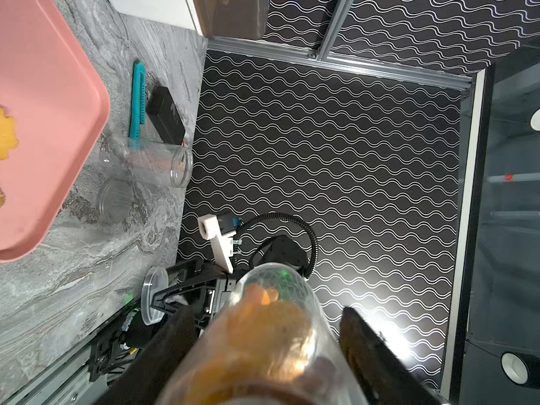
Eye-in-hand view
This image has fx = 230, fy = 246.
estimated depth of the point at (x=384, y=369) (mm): 65
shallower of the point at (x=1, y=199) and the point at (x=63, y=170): point at (x=1, y=199)
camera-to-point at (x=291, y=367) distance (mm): 66
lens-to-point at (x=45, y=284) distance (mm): 277
